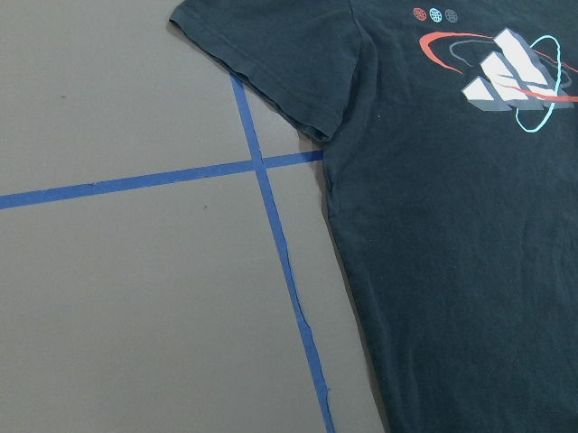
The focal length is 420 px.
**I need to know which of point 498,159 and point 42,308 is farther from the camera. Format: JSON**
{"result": "point 498,159"}

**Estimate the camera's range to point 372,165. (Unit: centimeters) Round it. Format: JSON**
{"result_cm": 40}

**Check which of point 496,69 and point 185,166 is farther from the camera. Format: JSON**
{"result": "point 496,69"}

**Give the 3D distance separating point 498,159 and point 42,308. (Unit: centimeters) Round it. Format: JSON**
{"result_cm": 44}

